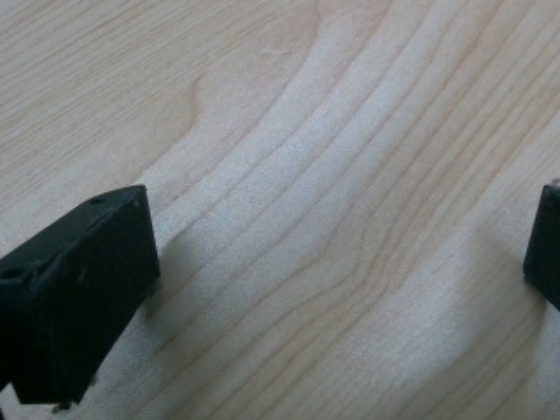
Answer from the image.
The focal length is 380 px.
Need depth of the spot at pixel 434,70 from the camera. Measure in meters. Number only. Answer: 0.116
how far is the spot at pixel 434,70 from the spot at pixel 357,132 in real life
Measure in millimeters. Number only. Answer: 34
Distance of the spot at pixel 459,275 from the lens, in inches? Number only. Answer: 3.7
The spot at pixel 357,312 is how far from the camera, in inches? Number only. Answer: 3.6
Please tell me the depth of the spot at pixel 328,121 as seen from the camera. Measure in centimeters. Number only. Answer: 11.2
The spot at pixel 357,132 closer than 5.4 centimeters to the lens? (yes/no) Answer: no
